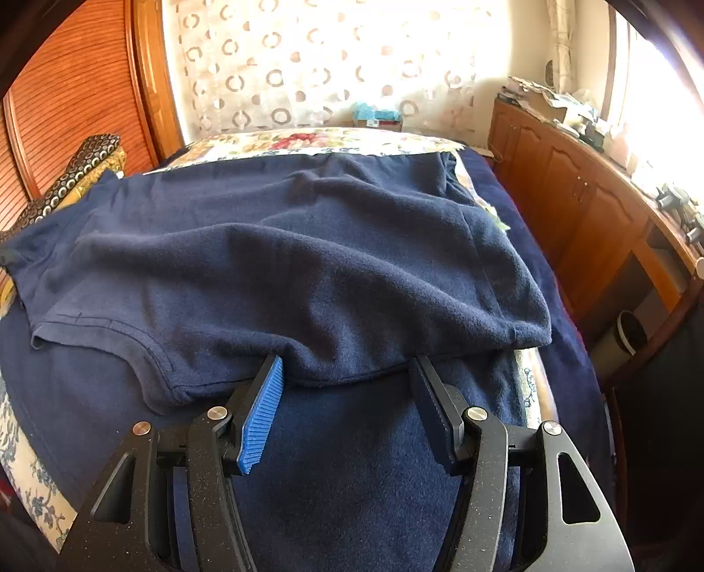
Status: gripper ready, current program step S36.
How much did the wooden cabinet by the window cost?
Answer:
I can't tell the cabinet's price from a photo.
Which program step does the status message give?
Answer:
Step S36
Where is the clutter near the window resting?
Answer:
On top of the wooden cabinet
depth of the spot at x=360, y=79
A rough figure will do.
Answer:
144 centimeters.
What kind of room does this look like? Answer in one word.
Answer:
Bedroom
